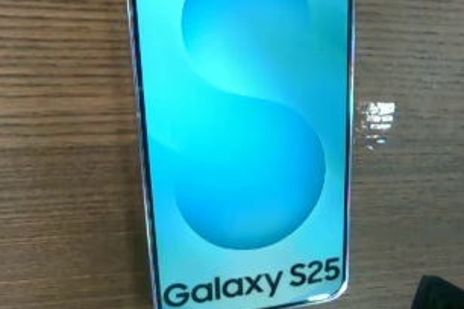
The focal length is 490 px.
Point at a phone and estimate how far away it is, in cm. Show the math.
Location: (243, 81)
Opposite edges: (137, 93), (353, 88)
Apparent size = sqrt((353 - 137)**2 + (93 - 88)**2) = 216 px
True size ~ 7.0 cm
Depth = focal length * true size / apparent size = 490 * 7.0 / 216 = 15.9 cm
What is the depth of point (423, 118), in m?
0.180
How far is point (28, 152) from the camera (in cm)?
15.2
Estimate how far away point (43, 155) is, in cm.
15.3
